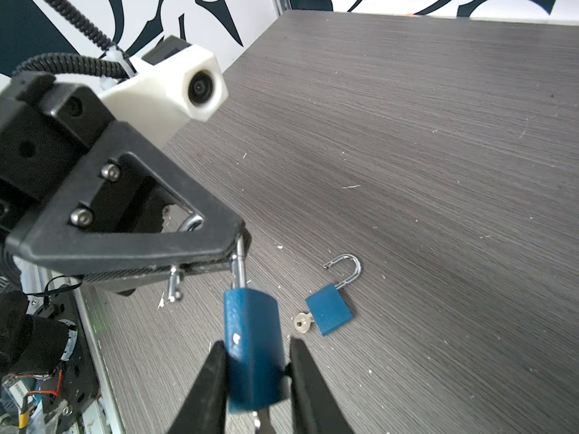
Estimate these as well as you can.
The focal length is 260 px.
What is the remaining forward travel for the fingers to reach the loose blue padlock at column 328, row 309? Approx. 12.7cm
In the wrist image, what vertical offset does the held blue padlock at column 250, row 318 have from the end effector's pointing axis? Up 2.0cm
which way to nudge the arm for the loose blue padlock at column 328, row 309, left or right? Right
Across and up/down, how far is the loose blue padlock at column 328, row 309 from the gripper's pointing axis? Right 7.1cm / down 12.0cm
